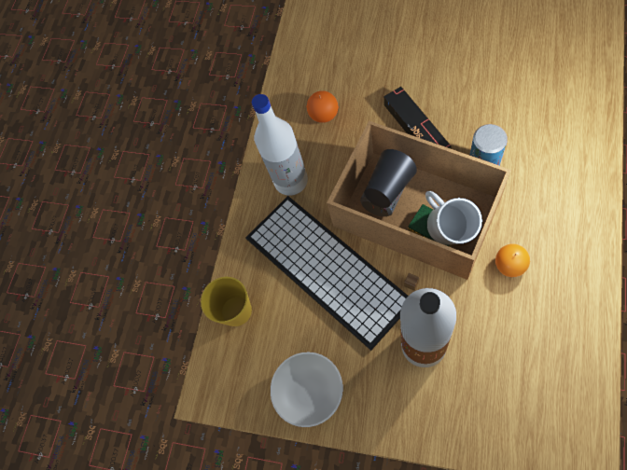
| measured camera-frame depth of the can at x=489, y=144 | 1.15 metres |
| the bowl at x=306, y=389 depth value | 1.14 metres |
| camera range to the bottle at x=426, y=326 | 0.89 metres |
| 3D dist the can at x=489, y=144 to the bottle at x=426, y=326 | 0.44 metres |
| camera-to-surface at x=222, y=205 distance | 2.17 metres |
